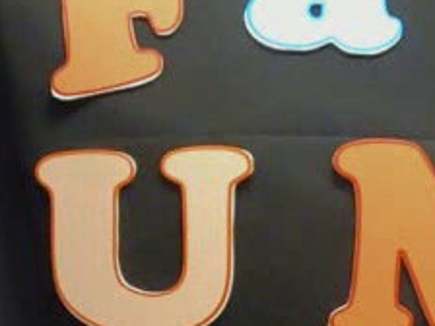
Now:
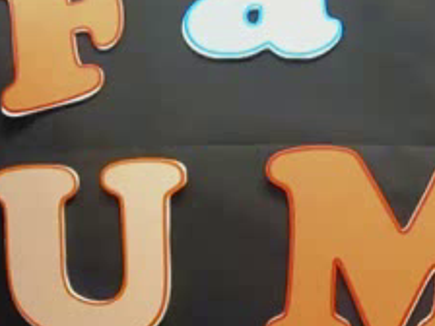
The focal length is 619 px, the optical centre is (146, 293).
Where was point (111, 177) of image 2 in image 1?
[172, 164]
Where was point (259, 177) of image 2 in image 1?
[325, 168]
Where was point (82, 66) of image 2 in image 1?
[140, 51]
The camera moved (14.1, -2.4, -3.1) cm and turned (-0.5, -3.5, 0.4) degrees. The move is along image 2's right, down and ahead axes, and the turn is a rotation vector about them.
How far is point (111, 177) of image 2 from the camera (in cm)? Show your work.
Match in image 1: (172, 164)
Lens distortion: too large to triangulate
Estimated depth ~ 90.7 cm
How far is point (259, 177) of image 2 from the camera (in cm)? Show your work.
Match in image 1: (325, 168)
Lens distortion: too large to triangulate
Estimated depth ~ 84.4 cm
